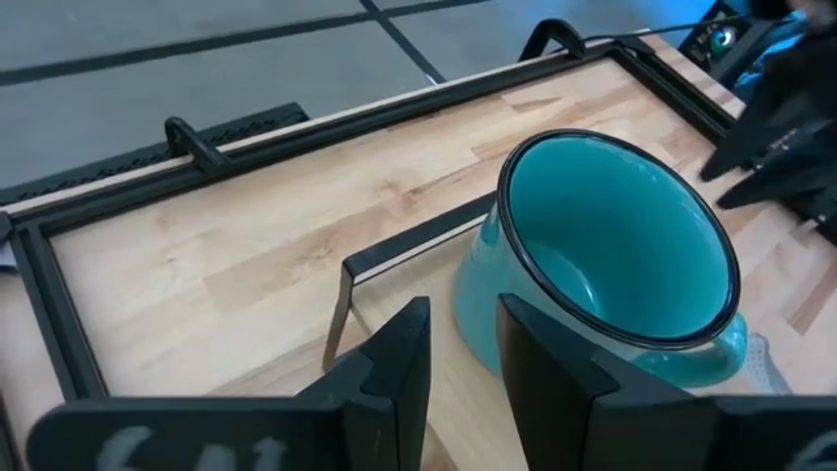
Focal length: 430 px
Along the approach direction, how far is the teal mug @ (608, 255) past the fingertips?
13.3 cm.

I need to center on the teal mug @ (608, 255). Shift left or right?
Pretty sure it's right.

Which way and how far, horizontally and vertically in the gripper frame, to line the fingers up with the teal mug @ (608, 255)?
Move the gripper 9.8 cm right and 3.8 cm down.

